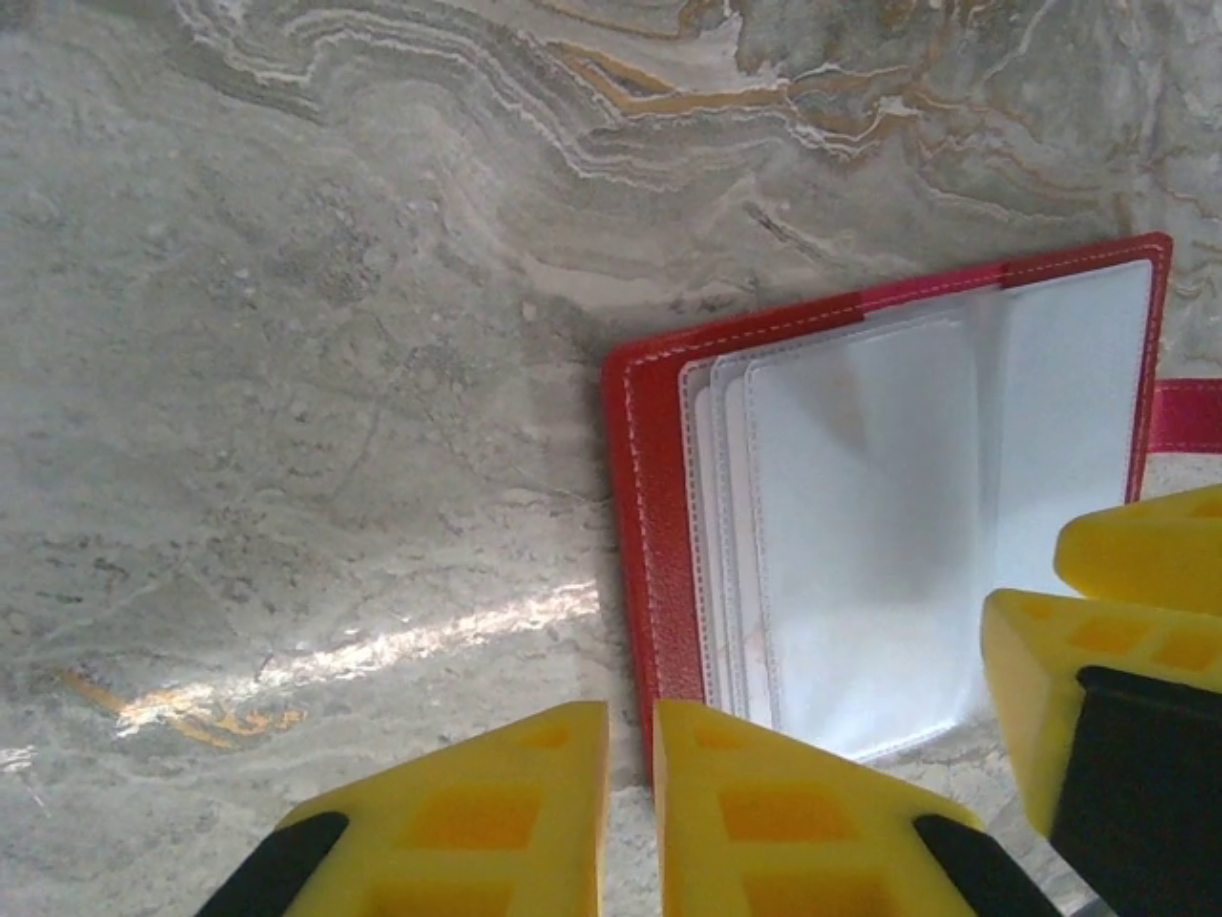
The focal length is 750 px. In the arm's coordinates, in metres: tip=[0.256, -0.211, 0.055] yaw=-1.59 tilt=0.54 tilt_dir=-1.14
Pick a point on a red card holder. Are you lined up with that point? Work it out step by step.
Red card holder: at (646, 402)
Going straight down, the gripper lands at: (511, 613)
Error right in the picture ≈ 0.022 m
Error up in the picture ≈ 0.036 m
Picture right, in the arm's axes = (cos(yaw), sin(yaw)) = (cos(-1.59), sin(-1.59)) = (-0.019, -1.000)
Picture up, in the arm's axes = (-sin(yaw), cos(yaw)) = (1.000, -0.019)
Move = error right * picture right + error up * picture up = 0.022 * (-0.019, -1.000) + 0.036 * (1.000, -0.019) = (0.036, -0.023) m
Target = tip + move = (0.256, -0.211) + (0.036, -0.023) = (0.292, -0.234) m
Length of the move = sqrt(0.036^2 + (-0.023)^2) = 0.043 m
Lined up (within 0.02 m)? 0.043 >= 0.02, so no
